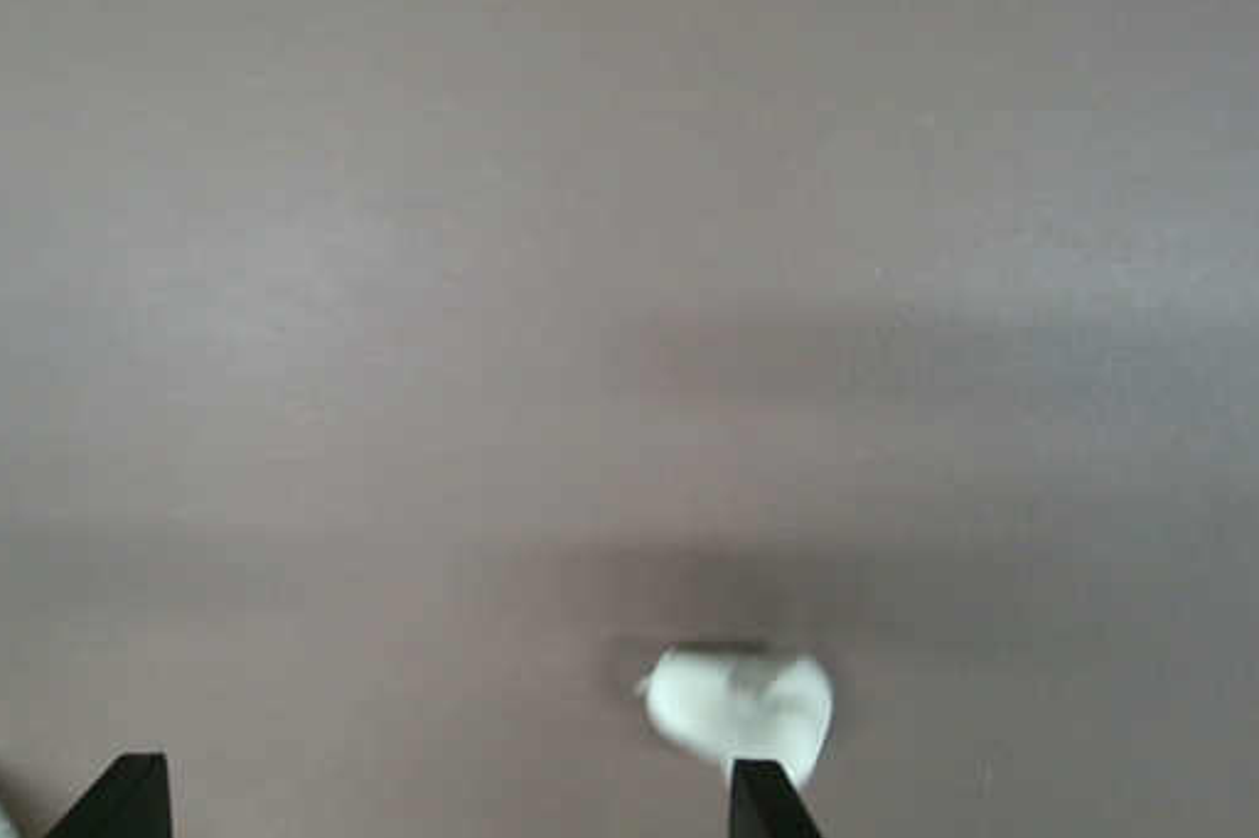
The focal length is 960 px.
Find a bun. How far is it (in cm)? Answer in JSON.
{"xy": [743, 704], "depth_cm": 33.1}
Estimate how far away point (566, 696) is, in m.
0.351
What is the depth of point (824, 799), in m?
0.350
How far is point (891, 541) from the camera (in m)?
0.335
